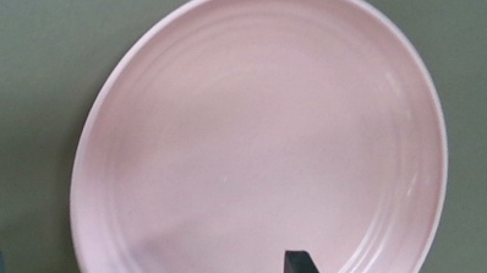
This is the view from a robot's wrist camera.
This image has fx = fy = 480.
- fingertip distance (the pink plate seen at (267, 123)): 0.11 meters
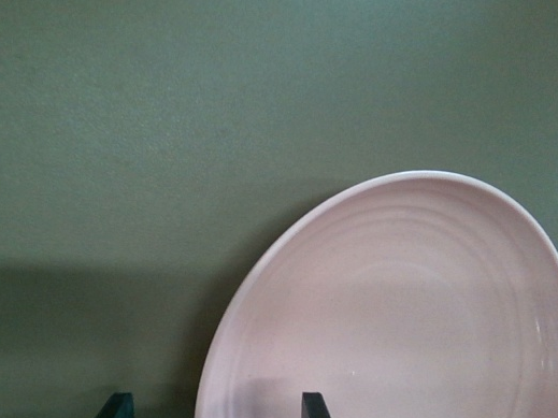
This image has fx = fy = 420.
- fingertip distance (the pink plate seen at (413, 302)): 0.11 meters
